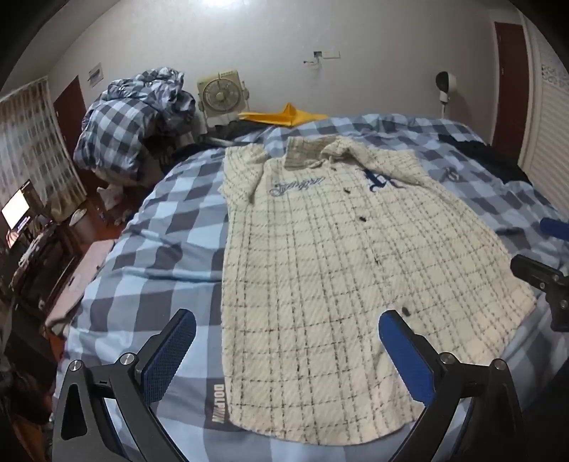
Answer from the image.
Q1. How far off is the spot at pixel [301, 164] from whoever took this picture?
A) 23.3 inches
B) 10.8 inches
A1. A) 23.3 inches

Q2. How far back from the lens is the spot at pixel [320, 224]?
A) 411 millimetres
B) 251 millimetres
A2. A) 411 millimetres

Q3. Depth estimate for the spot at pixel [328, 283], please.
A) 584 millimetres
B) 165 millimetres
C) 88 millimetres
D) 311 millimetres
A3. D) 311 millimetres

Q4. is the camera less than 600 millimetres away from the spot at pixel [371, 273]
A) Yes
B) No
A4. A) Yes

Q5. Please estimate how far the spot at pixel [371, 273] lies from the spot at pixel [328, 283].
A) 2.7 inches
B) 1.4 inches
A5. A) 2.7 inches

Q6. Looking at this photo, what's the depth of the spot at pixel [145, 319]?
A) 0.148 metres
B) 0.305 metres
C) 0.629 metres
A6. B) 0.305 metres

